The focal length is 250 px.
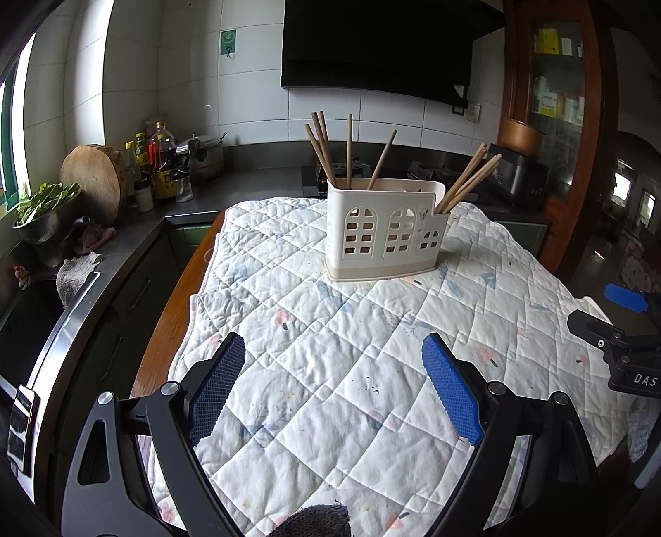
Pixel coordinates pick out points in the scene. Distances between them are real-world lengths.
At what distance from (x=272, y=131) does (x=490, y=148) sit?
3.405 ft

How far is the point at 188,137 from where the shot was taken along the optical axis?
961 mm

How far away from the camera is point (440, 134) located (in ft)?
3.694

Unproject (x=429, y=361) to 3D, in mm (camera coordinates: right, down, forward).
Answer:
(45, 44, 108)

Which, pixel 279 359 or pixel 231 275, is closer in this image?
pixel 279 359

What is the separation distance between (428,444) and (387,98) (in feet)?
4.183

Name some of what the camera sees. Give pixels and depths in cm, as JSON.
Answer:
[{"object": "dark steel counter", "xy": [231, 186], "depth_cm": 86.3}, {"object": "tabletop", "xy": [165, 331], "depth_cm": 29.8}]

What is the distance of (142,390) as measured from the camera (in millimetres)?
216

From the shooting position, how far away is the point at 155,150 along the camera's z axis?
2.150 ft

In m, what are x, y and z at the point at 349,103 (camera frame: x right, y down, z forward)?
(0.073, -0.758, 1.002)

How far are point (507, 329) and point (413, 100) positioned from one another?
45.46 inches

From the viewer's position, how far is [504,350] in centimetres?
27.9

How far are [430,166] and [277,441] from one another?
3.978ft

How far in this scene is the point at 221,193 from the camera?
2.640ft

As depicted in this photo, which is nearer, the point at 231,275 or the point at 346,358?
the point at 346,358

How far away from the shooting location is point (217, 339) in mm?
288

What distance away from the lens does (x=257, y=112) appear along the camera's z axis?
0.971m

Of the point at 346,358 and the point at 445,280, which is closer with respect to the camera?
the point at 346,358
